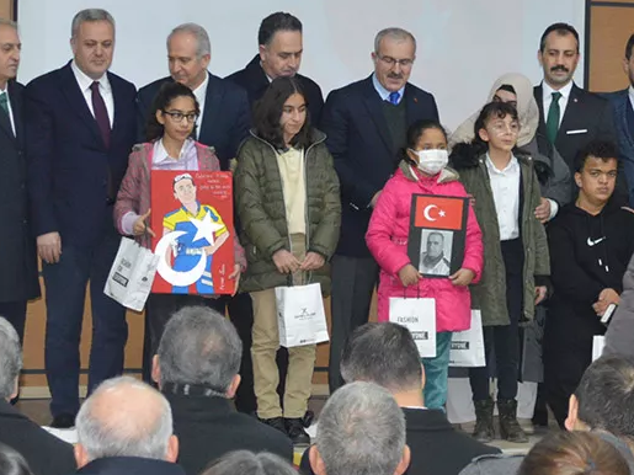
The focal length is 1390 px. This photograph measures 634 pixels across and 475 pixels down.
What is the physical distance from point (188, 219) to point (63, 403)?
3.03 ft

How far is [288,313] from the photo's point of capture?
5.32 m

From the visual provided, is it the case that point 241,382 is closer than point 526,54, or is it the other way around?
point 241,382

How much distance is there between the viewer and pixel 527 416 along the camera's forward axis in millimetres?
6233

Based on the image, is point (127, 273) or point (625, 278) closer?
point (625, 278)

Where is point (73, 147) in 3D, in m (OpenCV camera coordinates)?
(-0.96, -0.36, 5.47)

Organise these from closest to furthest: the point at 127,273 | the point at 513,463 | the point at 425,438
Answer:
1. the point at 513,463
2. the point at 425,438
3. the point at 127,273

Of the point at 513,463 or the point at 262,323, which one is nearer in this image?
the point at 513,463

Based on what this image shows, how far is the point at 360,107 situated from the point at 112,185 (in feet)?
3.51

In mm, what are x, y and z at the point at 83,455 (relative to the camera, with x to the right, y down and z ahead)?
(-468, 436, 2805)

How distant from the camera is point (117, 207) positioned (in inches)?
213

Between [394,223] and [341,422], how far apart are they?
2.92 metres

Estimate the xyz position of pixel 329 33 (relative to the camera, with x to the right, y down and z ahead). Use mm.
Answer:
(65, -1071, 7265)

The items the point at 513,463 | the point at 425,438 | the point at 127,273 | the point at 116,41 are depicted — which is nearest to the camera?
the point at 513,463

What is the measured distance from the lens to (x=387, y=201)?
5448mm

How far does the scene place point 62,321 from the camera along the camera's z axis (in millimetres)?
5481

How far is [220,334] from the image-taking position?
137 inches

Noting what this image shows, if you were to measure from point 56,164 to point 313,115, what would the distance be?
1094 mm

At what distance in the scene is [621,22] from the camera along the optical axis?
7.62 metres

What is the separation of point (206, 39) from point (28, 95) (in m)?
0.74

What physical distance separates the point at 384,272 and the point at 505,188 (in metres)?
0.62

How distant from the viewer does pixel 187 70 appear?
217 inches

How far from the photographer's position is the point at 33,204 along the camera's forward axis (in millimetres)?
5435
